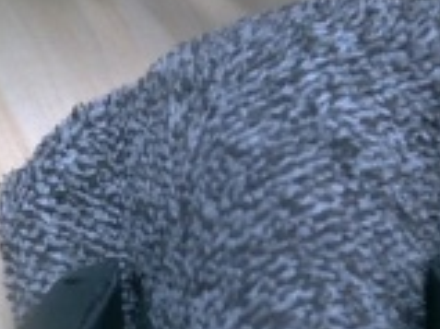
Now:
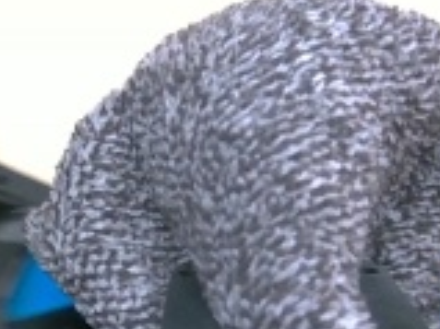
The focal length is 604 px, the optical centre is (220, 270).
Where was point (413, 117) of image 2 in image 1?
moved
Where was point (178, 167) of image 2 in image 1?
moved
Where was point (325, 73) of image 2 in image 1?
moved
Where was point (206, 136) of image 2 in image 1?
moved
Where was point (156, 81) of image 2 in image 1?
moved
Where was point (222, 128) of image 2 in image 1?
moved
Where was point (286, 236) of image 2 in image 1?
moved
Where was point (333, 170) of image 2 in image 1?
moved
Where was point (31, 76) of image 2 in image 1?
out of view
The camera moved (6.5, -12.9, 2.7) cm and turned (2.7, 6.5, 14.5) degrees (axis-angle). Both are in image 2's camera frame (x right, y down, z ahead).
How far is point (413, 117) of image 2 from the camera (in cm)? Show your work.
Match in image 1: it moved, so can't triangulate
Depth ≈ 8.6 cm
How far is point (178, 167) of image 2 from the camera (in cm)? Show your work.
Match in image 1: it moved, so can't triangulate
Depth ≈ 8.5 cm
